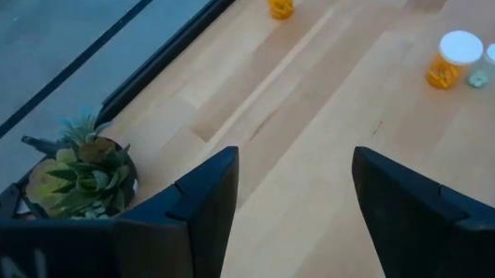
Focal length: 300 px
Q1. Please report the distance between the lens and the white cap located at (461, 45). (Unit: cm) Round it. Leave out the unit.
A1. 35

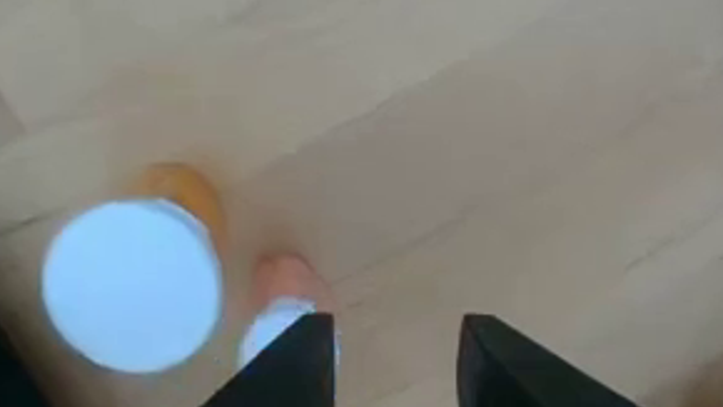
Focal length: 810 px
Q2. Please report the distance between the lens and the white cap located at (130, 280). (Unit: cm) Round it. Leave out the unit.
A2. 20

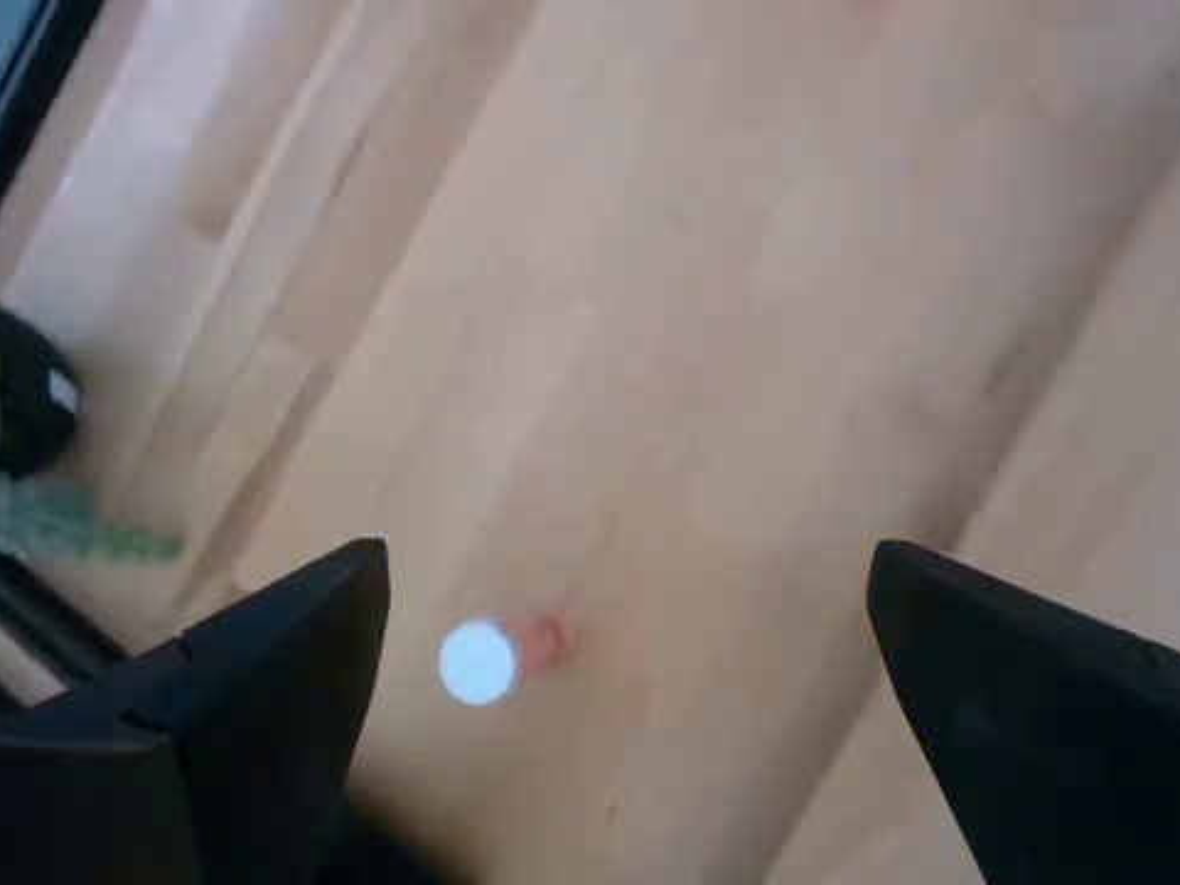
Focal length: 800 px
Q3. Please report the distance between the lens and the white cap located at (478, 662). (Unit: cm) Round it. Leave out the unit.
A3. 26

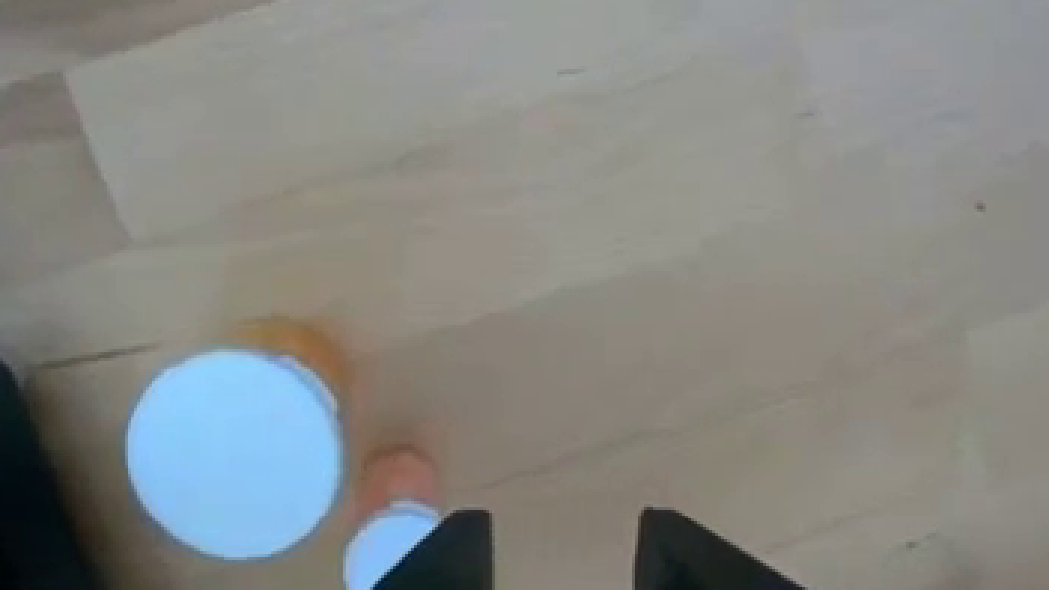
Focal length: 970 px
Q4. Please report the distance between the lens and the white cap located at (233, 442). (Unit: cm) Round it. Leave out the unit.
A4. 20

